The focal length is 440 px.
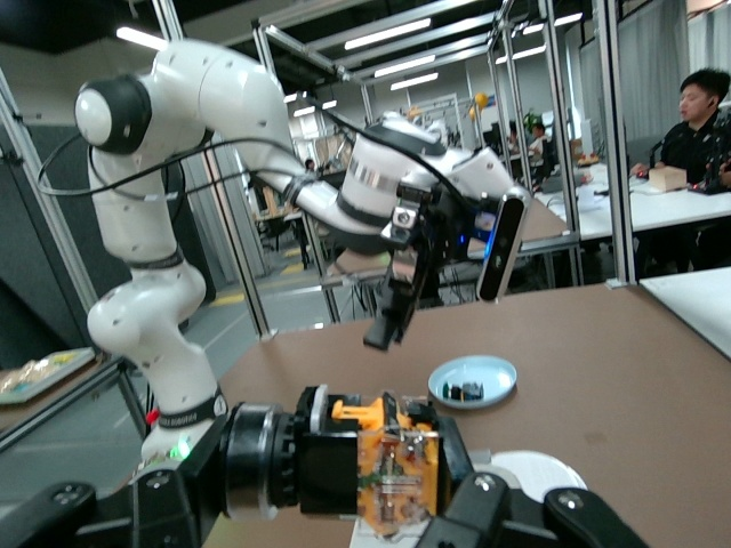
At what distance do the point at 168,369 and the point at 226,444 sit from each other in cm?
71.2

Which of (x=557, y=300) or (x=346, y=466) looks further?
(x=557, y=300)

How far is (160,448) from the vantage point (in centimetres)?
82.6

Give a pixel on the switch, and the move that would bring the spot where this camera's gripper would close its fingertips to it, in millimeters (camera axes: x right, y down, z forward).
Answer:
[394, 467], offset (19, -3, -34)

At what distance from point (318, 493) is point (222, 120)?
51.3 cm

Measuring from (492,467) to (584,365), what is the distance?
1.765 ft

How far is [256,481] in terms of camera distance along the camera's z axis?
0.129 m

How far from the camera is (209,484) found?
0.414 ft

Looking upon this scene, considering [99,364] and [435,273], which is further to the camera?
[99,364]

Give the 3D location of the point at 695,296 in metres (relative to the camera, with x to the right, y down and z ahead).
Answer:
(0.817, 0.051, 1.094)

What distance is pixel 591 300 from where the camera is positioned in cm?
121.7

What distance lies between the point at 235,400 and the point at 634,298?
107.3cm

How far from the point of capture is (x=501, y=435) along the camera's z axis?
76.7 cm

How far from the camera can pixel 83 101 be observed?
0.526 metres

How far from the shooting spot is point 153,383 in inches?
30.87

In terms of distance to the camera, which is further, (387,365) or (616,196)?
(616,196)

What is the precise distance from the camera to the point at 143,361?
0.741 m

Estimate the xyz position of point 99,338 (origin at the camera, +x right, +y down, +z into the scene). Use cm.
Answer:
(-41.2, 9.6, 67.3)
